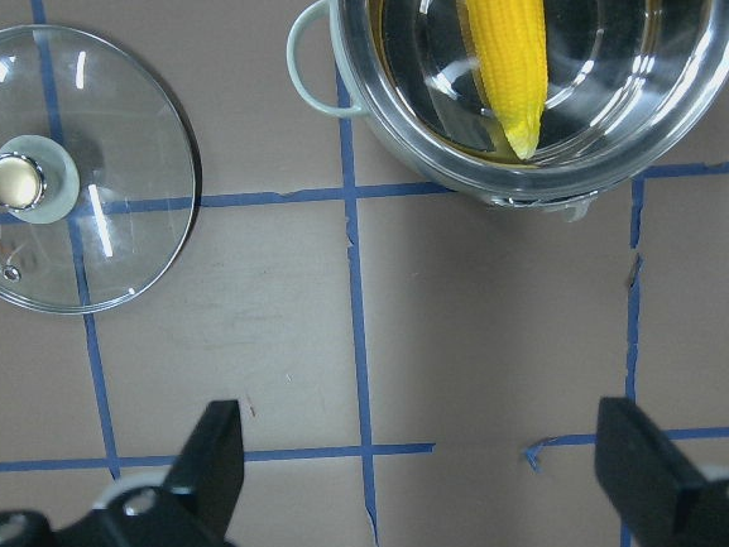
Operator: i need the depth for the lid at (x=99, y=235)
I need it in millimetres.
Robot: 514
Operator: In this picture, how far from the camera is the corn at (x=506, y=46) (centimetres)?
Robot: 38.5
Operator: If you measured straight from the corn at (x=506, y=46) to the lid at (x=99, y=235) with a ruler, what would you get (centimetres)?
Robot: 36.5
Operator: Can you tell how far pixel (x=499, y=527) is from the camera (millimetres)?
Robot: 564
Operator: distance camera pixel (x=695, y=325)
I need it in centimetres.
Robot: 51.5
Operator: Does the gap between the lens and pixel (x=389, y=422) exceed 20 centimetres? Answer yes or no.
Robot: Yes.
